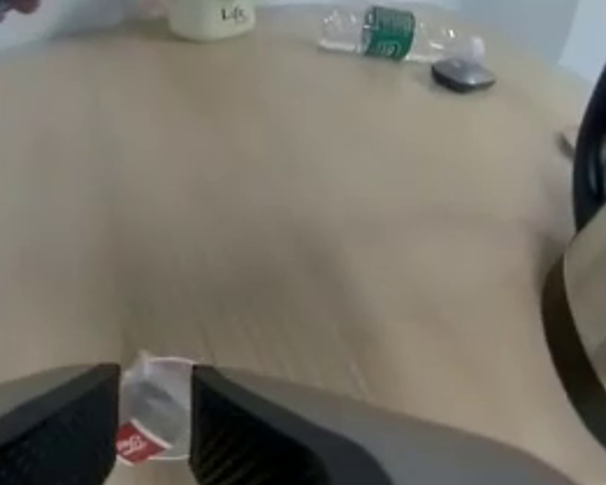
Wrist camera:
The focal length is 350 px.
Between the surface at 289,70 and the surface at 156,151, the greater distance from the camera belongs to the surface at 289,70.
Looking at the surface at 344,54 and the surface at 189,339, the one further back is the surface at 344,54.
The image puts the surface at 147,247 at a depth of twenty centimetres.
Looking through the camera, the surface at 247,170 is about twenty-six centimetres away.
